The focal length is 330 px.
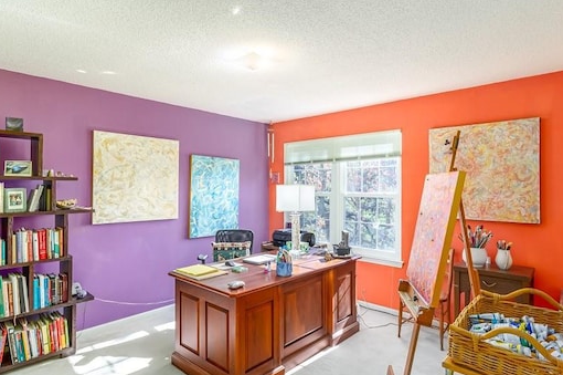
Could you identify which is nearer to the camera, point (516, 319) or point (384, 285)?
point (516, 319)

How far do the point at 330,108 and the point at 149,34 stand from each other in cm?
259

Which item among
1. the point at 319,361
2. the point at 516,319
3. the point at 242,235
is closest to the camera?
the point at 516,319

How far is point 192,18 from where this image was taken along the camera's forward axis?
6.71 feet

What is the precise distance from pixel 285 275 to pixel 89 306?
2.20 metres

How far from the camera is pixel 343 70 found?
2.92m

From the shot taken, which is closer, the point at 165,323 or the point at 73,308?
the point at 73,308

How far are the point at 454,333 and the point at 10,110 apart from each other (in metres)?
3.72

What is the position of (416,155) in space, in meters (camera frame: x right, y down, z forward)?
(1.53, -0.36, 3.76)

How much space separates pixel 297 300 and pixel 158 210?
6.82 ft

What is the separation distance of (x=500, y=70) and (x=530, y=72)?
0.30 m

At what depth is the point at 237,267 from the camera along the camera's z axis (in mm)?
2771

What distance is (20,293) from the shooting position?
8.60 ft

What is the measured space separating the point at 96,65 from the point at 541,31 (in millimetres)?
3357

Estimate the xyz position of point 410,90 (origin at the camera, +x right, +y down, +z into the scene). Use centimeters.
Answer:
(135, -102, 351)

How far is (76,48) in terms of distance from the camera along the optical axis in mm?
2454

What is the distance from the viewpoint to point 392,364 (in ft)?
8.96

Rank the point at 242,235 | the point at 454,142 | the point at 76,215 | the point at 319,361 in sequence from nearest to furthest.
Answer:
1. the point at 454,142
2. the point at 319,361
3. the point at 76,215
4. the point at 242,235

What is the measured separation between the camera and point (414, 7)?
192 cm

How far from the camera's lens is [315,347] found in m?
2.87

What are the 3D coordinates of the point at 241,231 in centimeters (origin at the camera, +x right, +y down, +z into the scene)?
(-49, 53, 394)

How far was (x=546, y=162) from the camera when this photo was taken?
117 inches

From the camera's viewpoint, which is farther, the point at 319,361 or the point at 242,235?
the point at 242,235
